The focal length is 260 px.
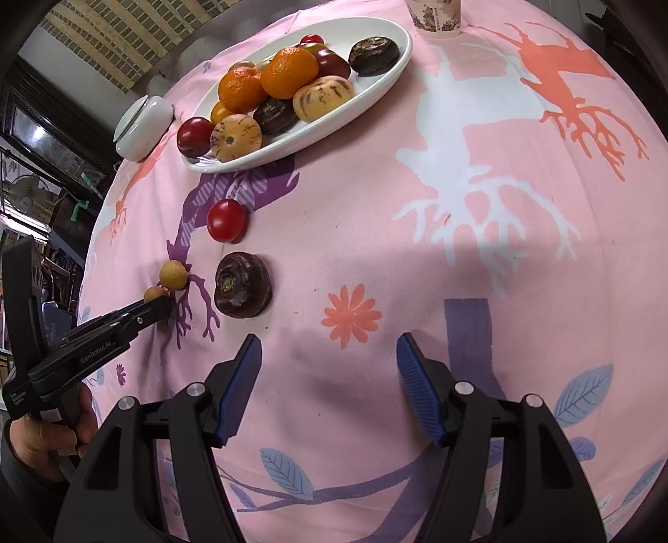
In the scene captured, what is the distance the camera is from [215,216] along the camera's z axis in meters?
0.17

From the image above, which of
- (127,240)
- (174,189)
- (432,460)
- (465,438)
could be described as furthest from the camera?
(127,240)

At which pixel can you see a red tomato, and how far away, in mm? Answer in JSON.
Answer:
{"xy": [226, 220], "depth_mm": 168}

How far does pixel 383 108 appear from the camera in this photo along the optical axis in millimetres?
165

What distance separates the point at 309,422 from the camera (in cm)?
12.9

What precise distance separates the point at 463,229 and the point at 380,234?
0.05 metres

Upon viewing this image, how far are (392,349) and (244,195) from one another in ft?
0.53

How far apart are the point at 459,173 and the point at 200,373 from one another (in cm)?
22.7

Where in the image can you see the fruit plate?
(375, 74)

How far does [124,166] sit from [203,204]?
1.399ft

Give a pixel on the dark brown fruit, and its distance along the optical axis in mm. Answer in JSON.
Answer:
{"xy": [243, 285], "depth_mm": 147}

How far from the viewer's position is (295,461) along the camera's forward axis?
125mm

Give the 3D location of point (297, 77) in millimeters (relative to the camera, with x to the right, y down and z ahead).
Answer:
(-24, -139, 143)

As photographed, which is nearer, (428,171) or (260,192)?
(428,171)

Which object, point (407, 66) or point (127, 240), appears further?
point (127, 240)

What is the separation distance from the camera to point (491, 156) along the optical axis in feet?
0.40

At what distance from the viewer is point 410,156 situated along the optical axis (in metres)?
0.15

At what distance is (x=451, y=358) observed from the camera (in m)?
0.11

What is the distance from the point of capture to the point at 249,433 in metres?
0.14

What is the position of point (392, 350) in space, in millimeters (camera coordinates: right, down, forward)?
(31, 39, 124)
